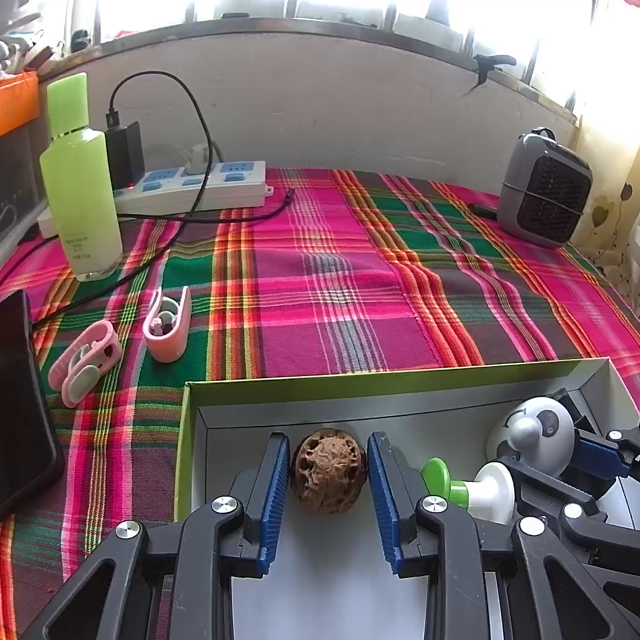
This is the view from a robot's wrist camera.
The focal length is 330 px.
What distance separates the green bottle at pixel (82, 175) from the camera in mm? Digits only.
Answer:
138
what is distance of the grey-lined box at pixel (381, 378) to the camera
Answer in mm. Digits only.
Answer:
125
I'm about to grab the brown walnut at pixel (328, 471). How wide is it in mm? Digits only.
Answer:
26
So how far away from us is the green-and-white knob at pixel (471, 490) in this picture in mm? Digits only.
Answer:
105
